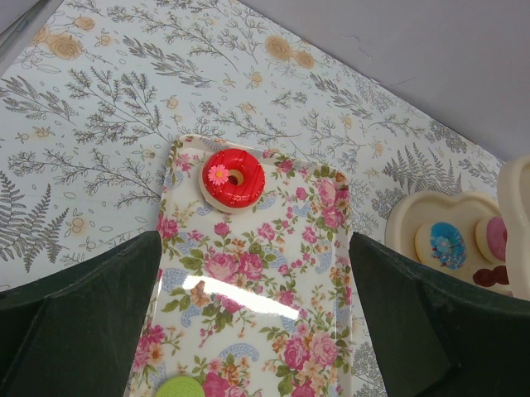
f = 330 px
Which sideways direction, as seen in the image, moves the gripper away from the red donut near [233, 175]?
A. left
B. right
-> B.
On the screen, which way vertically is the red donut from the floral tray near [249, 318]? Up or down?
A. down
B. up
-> B.
